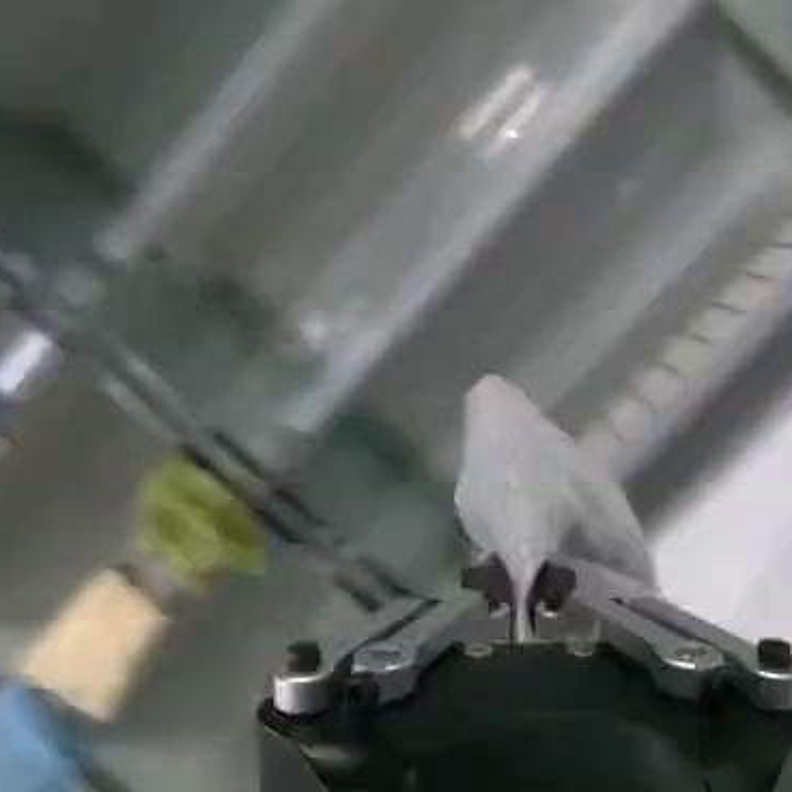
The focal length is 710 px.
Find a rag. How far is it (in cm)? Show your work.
Location: (196, 517)
Edges: (139, 484), (252, 574)
Apparent size = √((252 − 139)² + (574 − 484)²) = 144 px
Physical size ≈ 20.5 cm
Depth = focal length × physical size / apparent size = 710 × 20.5 / 144 = 101.1 cm
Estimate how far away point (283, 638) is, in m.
1.472
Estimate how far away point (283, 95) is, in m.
1.024
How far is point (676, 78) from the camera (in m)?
1.229
